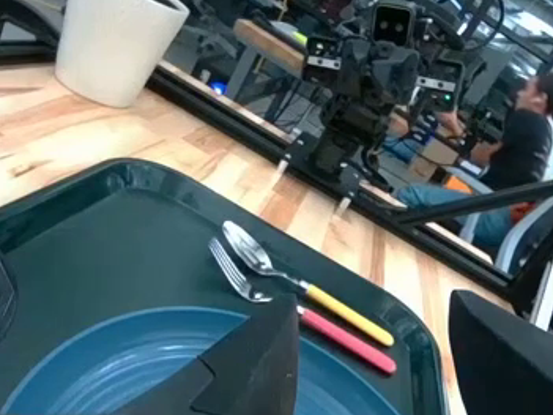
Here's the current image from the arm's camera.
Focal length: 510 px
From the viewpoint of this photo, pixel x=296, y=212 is 655 millimeters away.
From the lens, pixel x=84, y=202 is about 432 millimeters away.
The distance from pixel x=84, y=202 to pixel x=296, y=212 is 288 millimeters.
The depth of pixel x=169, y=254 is 436 millimeters.
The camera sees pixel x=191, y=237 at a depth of 478 millimeters.
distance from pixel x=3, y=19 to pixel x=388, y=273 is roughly 563 millimeters
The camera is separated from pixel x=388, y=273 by 628 millimeters.
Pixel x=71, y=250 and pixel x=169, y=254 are 80 millimeters apart.
